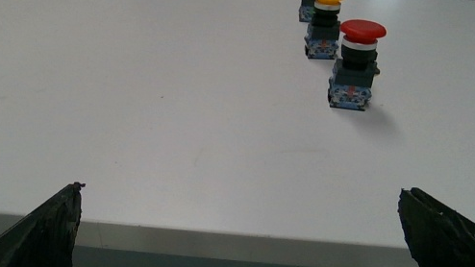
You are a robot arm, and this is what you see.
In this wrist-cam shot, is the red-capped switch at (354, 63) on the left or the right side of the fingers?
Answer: right
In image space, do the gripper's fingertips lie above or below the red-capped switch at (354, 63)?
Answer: below
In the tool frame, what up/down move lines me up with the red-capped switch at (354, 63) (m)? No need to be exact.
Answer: down 0.06
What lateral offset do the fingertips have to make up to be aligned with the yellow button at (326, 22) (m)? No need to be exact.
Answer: right 0.13
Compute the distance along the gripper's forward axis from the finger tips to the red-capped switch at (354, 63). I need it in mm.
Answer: 231
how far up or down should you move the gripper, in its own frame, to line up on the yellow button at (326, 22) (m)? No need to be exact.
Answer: down 0.06
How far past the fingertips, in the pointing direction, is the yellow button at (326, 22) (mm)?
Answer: 352
